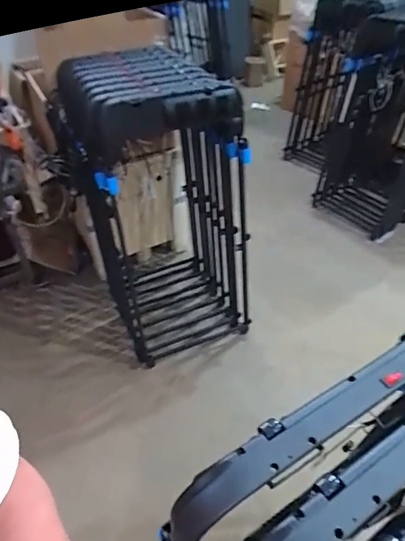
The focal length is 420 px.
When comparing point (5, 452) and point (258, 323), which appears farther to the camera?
point (258, 323)

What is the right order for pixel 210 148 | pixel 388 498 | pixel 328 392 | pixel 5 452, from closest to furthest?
pixel 5 452
pixel 388 498
pixel 328 392
pixel 210 148

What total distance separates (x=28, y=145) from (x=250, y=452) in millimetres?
1701

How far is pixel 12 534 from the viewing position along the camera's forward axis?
37.8 centimetres

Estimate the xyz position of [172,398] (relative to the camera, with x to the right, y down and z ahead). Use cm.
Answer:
(-12.0, 51.3, 169.3)

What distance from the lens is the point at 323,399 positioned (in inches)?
18.79

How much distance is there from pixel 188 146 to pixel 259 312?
808 mm

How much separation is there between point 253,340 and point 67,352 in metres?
0.833

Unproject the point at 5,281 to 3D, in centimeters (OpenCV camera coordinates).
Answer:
(-102.4, 5.4, 218.2)

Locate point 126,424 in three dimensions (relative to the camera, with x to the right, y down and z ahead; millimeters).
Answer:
(-297, 602, 1649)

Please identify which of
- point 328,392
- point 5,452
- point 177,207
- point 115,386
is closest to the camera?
point 5,452

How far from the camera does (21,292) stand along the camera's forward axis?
2.159 meters

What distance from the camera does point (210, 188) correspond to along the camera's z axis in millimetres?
1776

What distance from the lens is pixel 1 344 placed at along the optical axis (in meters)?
1.934

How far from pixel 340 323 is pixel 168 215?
984 mm

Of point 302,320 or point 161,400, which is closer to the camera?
point 161,400

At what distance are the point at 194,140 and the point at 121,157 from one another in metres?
0.350

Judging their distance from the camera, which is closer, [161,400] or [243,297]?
[161,400]

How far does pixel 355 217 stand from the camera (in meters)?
2.447

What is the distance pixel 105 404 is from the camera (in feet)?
5.659

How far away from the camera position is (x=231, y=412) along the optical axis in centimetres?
161.0

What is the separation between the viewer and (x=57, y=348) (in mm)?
1924

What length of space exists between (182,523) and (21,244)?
1.874 m
